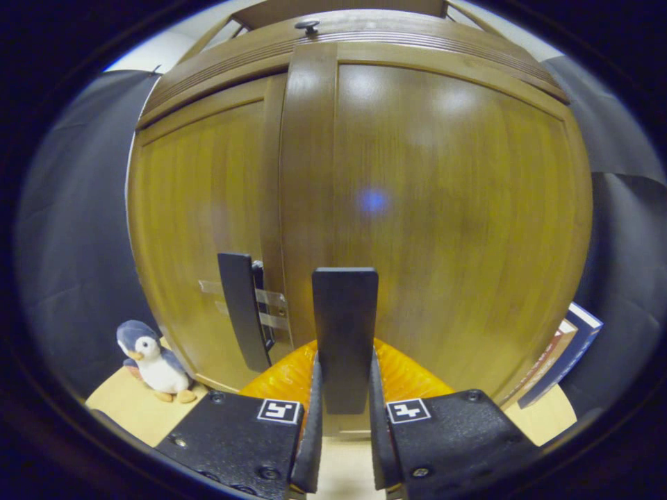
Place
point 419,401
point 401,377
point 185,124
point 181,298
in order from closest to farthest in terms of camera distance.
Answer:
point 419,401, point 401,377, point 185,124, point 181,298

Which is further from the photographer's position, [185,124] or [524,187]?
[185,124]

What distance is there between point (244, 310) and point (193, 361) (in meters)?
0.269

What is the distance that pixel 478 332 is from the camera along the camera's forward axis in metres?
0.155

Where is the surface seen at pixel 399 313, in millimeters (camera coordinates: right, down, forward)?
(53, 58, 165)

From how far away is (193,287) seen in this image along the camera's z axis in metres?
0.220

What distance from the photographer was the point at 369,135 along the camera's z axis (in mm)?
131

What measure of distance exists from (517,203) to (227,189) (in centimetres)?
24.5

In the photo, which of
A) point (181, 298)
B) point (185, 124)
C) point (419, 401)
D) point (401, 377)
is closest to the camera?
point (419, 401)

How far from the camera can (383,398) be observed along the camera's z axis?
0.070 metres

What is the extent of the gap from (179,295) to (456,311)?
31.2 centimetres

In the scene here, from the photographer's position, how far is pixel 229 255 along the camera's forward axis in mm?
153

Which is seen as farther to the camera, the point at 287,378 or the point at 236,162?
the point at 236,162

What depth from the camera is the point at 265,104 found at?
15.1 cm

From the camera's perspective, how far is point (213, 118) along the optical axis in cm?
16.3

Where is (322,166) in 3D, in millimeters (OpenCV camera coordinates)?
(-8, -66, 143)

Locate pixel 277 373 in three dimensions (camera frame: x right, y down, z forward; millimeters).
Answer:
(-30, 71, 94)

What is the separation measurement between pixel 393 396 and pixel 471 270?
12.0 cm

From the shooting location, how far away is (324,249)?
0.159 m

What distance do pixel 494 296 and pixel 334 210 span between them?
0.501ft

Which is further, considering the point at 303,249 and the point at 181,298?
the point at 181,298

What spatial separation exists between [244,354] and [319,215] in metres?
0.169

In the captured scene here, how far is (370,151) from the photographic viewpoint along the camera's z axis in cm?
13.4
